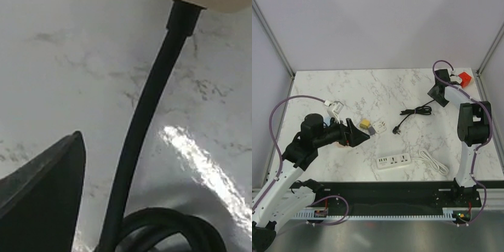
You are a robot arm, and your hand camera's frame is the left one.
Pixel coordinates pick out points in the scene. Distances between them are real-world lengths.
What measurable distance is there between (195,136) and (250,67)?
0.118 ft

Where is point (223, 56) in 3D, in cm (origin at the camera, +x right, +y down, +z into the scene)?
(3.7, -2.7, 17.6)

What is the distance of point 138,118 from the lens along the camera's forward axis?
0.19 meters

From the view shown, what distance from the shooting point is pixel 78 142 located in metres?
0.15

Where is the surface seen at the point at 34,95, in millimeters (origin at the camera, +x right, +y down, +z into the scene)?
(-38, -14, 207)

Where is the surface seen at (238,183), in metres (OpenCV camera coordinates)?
(0.046, 0.023, 0.192)

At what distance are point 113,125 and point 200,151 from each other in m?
0.04

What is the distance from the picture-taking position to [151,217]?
19.6 cm

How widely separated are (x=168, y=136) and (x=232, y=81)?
3.5 centimetres

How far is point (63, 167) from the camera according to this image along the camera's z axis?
12.9 cm

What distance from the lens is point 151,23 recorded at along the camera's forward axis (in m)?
0.18

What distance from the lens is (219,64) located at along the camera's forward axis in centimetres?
17.8

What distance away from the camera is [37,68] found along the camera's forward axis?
0.20 m

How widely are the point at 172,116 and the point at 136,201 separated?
0.141ft

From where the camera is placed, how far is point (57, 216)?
12.4 cm

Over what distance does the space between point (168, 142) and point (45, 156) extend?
0.08 meters

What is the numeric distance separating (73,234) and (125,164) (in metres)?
0.06

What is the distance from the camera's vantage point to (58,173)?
124 millimetres
